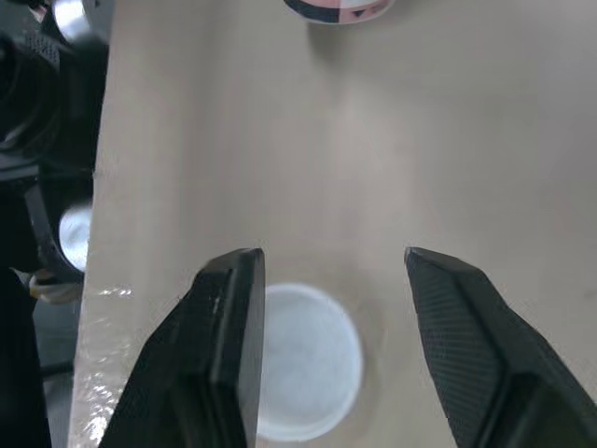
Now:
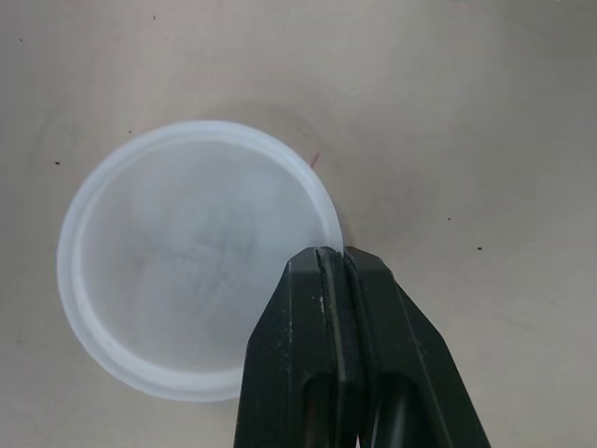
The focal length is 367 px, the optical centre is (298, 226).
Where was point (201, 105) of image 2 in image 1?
[302, 272]
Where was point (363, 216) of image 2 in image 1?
[391, 348]
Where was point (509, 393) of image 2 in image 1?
out of view
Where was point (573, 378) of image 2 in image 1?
out of view
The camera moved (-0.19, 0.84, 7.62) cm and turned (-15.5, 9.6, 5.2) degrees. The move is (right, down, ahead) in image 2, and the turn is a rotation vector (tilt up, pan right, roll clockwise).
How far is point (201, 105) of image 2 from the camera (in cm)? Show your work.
In image 1: (302, 272)
Lens distortion: small
Corrected for the turn = (302, 272) rotated by (15.5, -9.6, -5.2) degrees = (239, 174)
Shift in y = 174 - 105 = 69 px
Pixels from centre = 174 - 226 = -52 px
Depth = (focal length * move down - pixels from centre * move ahead) / shift = (367 * 0.84 - (-52) * 7.62) / 69 = (308.28 - (-396.24)) / 69 = 704.52 / 69 = 10.2 cm
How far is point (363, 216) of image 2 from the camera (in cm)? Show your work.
In image 1: (391, 348)
Lens distortion: small
Corrected for the turn = (391, 348) rotated by (15.5, -9.6, -5.2) degrees = (330, 237)
Shift in x = 330 - 363 = -33 px
Pixels from centre = 330 - 298 = 32 px
Depth = (focal length * move right - pixels from centre * move ahead) / shift = (367 * (-0.19) - 32 * 7.62) / (-33) = (-69.73 - 243.84) / (-33) = -313.57 / (-33) = 9.5 cm
